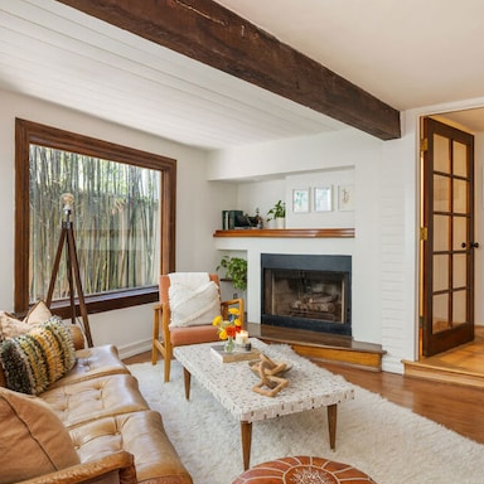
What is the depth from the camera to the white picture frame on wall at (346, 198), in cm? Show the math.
Edges: (345, 184), (345, 211)
Physical size across the view ≈ 29.3 cm
Apparent size = 211 - 184 = 27 px
Focal length ≈ 410 px
Depth = focal length · physical size / apparent size = 410 · 29.3 / 27 = 444.9 cm
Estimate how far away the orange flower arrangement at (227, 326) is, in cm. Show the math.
Edges: (229, 306), (229, 342)
Physical size across the view ≈ 25.3 cm
Apparent size = 342 - 306 = 36 px
Depth = focal length · physical size / apparent size = 410 · 25.3 / 36 = 288.1 cm
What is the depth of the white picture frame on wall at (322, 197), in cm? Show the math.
Edges: (322, 186), (322, 212)
Physical size across the view ≈ 28.6 cm
Apparent size = 212 - 186 = 26 px
Depth = focal length · physical size / apparent size = 410 · 28.6 / 26 = 451.0 cm
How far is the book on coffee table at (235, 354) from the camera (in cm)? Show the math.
Edges: (210, 348), (261, 354)
Physical size across the view ≈ 35.1 cm
Apparent size = √((261 - 210)² + (354 - 348)²) = 51 px
Depth = focal length · physical size / apparent size = 410 · 35.1 / 51 = 282.2 cm
